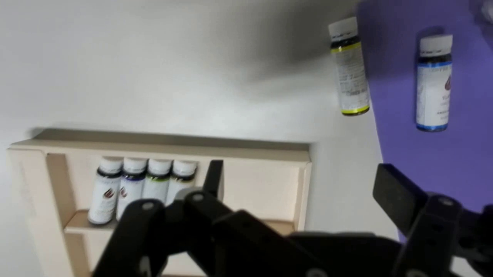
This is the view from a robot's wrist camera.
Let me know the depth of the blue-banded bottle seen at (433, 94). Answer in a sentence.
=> The camera depth at the blue-banded bottle seen at (433, 94) is 23.3cm.
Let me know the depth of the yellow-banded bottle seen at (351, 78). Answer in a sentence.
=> The camera depth at the yellow-banded bottle seen at (351, 78) is 23.5cm.
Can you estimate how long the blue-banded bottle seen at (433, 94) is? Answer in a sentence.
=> The length of the blue-banded bottle seen at (433, 94) is about 7.9cm.
